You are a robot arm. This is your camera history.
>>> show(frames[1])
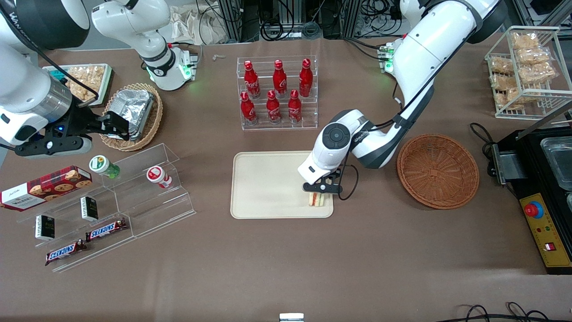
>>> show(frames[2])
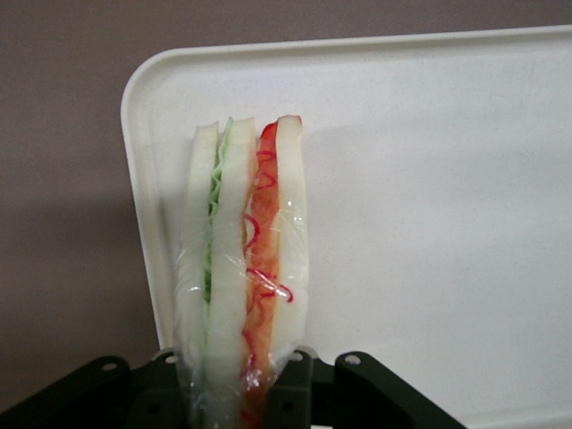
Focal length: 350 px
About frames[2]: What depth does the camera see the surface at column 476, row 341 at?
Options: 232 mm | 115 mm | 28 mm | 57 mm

232 mm

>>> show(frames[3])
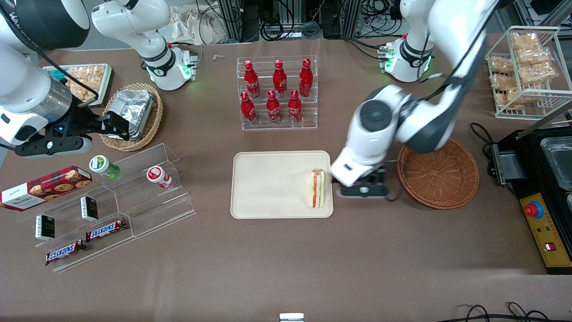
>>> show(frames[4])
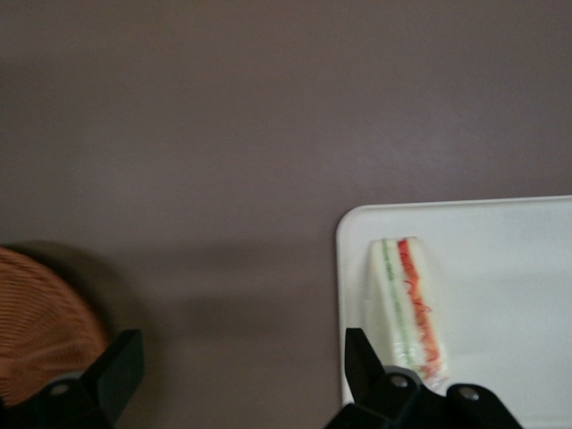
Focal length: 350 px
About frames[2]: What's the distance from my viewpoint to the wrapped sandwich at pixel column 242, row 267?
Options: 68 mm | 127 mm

127 mm

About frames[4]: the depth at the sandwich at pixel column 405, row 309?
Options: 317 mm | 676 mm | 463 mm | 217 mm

317 mm

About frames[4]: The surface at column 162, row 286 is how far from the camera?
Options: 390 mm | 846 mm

390 mm

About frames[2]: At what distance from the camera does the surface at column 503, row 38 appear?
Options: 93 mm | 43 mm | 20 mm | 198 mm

198 mm

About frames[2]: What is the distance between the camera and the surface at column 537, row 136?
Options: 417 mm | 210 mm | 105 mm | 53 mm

210 mm

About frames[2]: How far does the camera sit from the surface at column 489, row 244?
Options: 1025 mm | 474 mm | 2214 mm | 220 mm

220 mm

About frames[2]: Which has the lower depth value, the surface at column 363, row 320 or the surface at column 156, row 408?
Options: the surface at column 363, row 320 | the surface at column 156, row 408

the surface at column 156, row 408

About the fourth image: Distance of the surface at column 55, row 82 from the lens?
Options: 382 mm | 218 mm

382 mm

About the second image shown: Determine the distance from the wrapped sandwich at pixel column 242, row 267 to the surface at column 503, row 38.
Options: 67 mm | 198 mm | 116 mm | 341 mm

198 mm

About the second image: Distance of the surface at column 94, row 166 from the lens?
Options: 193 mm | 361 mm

193 mm

